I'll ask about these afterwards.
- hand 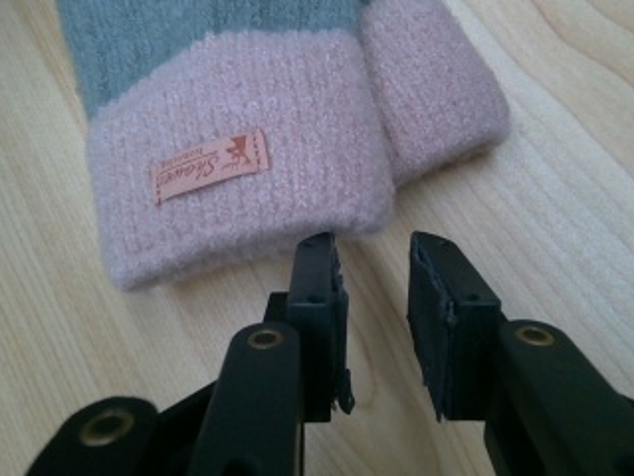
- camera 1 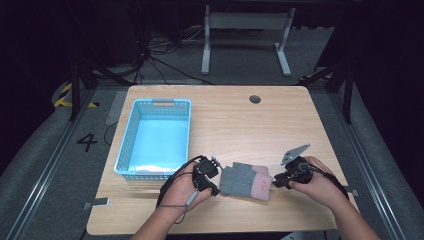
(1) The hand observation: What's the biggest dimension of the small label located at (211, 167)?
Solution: Approx. 1.3 inches.
